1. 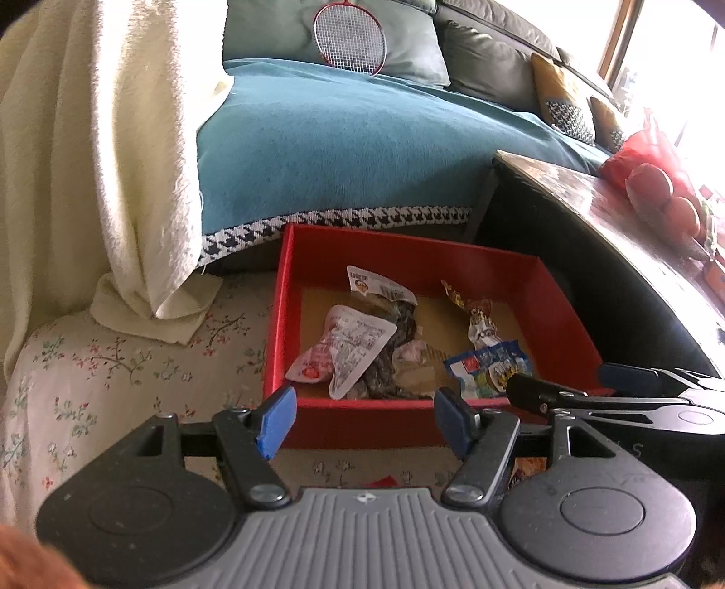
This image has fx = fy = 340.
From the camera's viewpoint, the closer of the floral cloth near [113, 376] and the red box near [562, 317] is the floral cloth.
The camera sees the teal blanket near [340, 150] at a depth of 29.0 cm.
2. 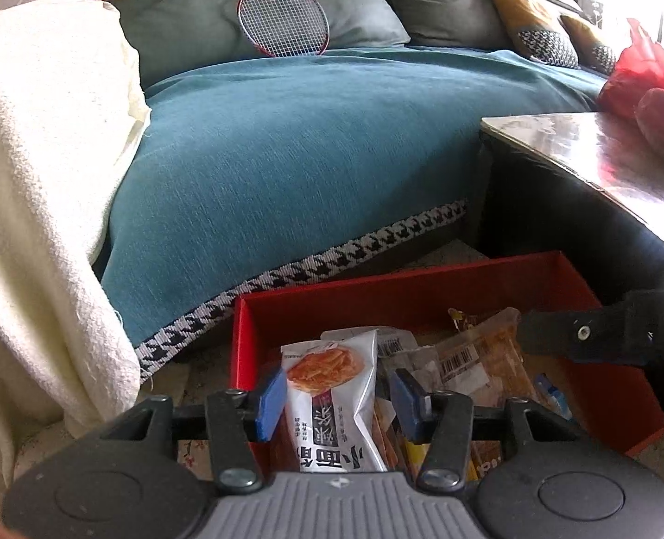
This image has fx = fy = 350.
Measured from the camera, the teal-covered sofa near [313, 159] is 25.1 cm away.
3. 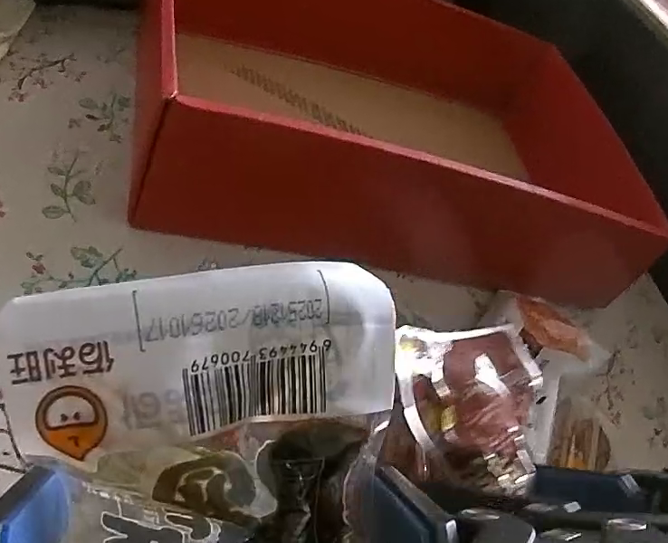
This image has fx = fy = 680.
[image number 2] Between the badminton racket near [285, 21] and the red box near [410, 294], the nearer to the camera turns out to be the red box.
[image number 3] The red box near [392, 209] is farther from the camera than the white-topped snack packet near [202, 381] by 17.0 cm.
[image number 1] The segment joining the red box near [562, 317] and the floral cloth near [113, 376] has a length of 42.7 cm.
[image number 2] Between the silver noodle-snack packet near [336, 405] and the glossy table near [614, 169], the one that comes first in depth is the silver noodle-snack packet.
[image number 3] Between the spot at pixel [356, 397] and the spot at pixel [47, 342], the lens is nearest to the spot at pixel [47, 342].
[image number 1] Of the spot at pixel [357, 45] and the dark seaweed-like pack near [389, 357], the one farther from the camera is the spot at pixel [357, 45].
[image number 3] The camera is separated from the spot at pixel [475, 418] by 20.3 cm.
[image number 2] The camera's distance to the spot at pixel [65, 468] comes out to 4.7 cm.
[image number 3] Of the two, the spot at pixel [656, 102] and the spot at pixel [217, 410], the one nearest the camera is the spot at pixel [217, 410].
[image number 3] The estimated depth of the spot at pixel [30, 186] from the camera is 26.6 cm.
